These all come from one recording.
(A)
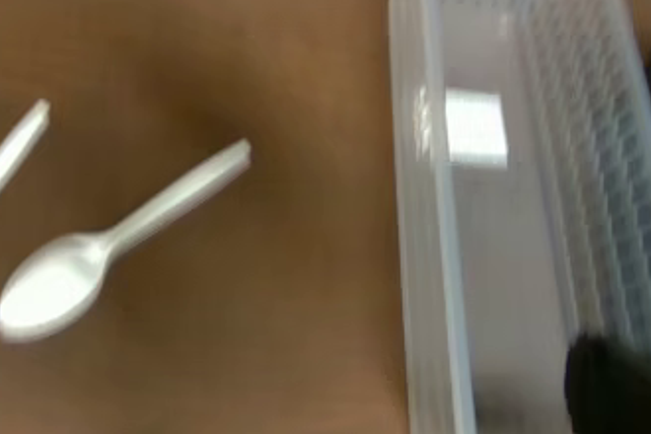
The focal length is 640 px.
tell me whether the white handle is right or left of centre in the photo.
left
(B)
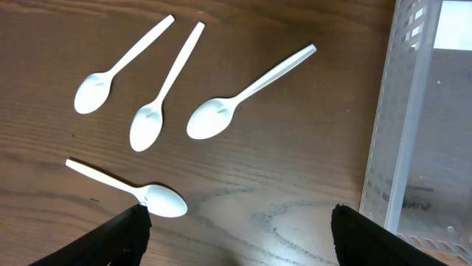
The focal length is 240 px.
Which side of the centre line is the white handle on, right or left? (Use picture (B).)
left
